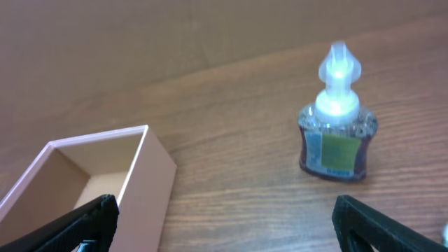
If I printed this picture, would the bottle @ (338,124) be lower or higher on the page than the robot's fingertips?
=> higher
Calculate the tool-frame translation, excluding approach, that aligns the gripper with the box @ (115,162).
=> left by 7 inches, down by 6 inches
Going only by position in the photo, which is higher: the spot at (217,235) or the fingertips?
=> the fingertips
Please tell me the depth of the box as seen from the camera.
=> 16 inches
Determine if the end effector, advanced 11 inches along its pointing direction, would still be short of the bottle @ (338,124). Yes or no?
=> no
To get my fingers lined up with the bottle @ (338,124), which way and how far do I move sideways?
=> right by 5 inches
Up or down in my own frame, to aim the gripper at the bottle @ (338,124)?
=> down
